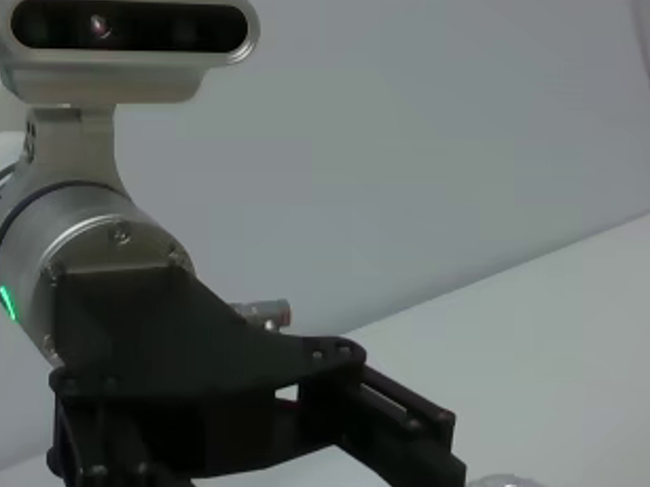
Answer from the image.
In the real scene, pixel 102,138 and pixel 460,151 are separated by 19 inches, point to point.
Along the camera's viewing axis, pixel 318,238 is 35 inches out.
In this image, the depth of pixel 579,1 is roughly 35 inches.
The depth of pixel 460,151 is 35 inches.
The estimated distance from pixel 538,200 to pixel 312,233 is 7 inches.
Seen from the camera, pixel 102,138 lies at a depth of 17 inches.
